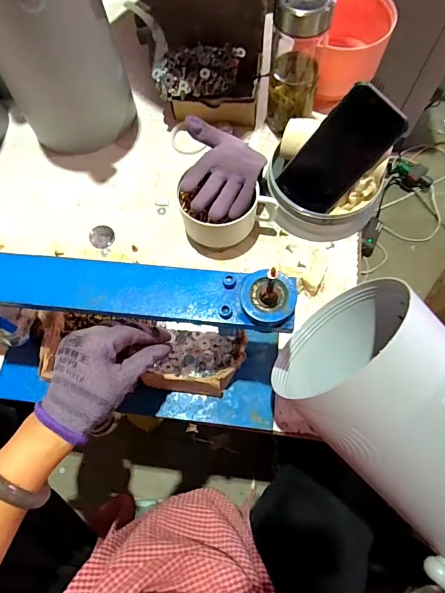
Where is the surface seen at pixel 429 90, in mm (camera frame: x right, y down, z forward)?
(632, -628, 1185)

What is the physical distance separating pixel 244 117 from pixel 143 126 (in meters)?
0.170

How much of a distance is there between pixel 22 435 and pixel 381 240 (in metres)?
1.222

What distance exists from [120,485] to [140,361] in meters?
0.834

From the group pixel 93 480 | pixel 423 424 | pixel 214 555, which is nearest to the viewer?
pixel 423 424

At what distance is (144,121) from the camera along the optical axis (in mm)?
652

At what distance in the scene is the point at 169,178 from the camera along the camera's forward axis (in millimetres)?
609

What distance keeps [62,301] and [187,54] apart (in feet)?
1.461

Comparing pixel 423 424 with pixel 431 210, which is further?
pixel 431 210

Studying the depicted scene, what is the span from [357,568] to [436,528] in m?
0.226

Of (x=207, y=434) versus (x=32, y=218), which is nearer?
(x=32, y=218)

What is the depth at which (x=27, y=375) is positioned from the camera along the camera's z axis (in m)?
0.494

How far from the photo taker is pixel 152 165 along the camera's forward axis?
0.618 metres

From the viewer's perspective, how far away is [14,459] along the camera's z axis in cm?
33.2

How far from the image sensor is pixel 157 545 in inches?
19.56

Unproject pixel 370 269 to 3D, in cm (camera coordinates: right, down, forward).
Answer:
(48.5, -8.8, 127.4)

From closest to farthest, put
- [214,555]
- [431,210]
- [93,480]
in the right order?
[214,555] < [93,480] < [431,210]

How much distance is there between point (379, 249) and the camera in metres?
1.286

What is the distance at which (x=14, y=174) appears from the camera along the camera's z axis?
0.622 meters

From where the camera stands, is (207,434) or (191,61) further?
(207,434)

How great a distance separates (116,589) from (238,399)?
248 millimetres

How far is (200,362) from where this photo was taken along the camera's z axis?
0.475m

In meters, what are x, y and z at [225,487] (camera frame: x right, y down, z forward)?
(0.009, 0.511, 1.038)
